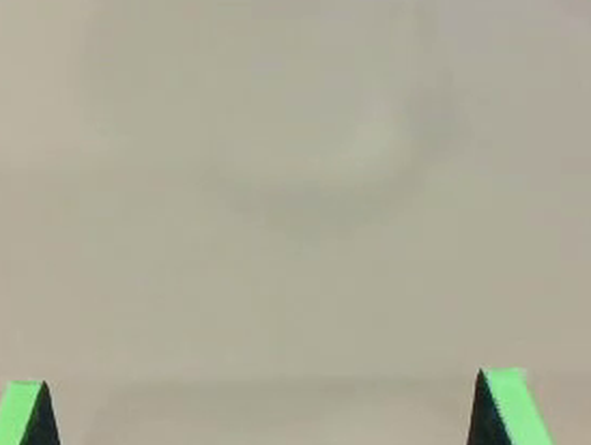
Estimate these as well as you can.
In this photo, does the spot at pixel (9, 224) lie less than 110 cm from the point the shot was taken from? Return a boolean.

true

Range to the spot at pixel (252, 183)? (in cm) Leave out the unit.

53.3

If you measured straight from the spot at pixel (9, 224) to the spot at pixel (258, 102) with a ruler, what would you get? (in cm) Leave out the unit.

19.8

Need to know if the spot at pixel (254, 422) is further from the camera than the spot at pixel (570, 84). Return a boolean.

false

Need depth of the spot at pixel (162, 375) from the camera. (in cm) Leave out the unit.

46.8

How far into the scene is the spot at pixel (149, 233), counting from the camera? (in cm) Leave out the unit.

51.2

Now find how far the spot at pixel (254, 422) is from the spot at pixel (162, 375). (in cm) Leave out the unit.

6.3

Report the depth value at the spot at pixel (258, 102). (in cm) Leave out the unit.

56.3

